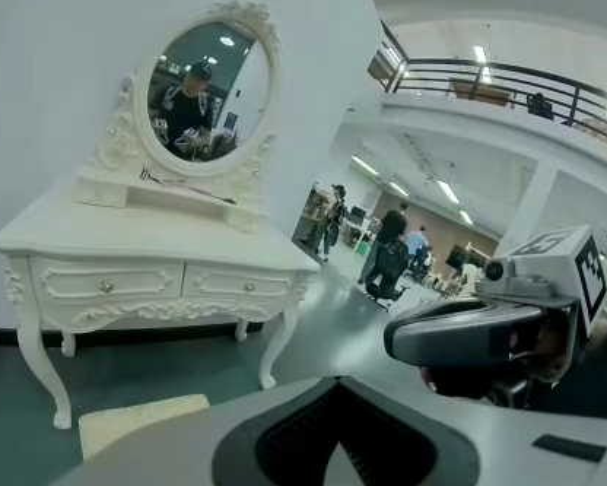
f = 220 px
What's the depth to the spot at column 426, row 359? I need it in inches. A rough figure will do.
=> The spot at column 426, row 359 sits about 4 in away.
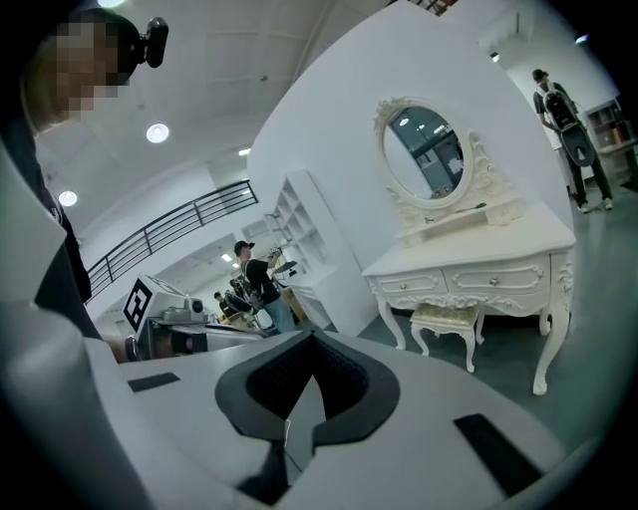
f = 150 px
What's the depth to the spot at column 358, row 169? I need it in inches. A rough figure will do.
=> The spot at column 358, row 169 sits about 42 in away.
